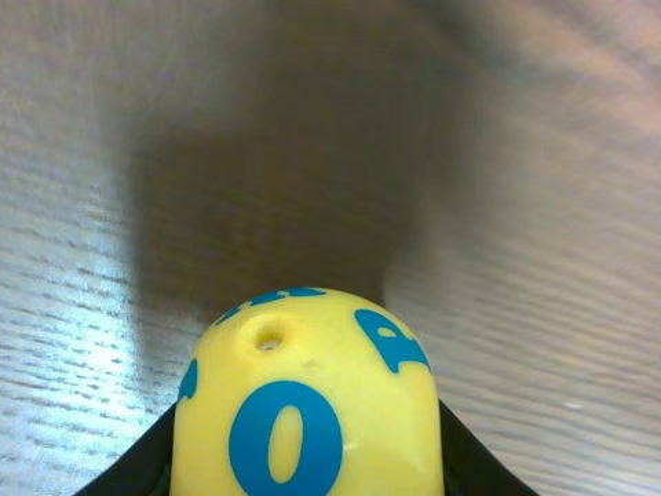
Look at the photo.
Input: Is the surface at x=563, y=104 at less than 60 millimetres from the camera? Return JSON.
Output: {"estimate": false}
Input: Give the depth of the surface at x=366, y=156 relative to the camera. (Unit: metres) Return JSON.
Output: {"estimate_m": 0.118}
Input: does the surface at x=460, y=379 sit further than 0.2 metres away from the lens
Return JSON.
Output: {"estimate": false}
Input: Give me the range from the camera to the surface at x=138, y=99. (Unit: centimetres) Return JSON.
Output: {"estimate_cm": 10.2}
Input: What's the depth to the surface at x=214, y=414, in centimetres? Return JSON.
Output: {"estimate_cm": 6.5}
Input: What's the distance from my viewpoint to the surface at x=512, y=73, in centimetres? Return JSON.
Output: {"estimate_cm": 12.3}
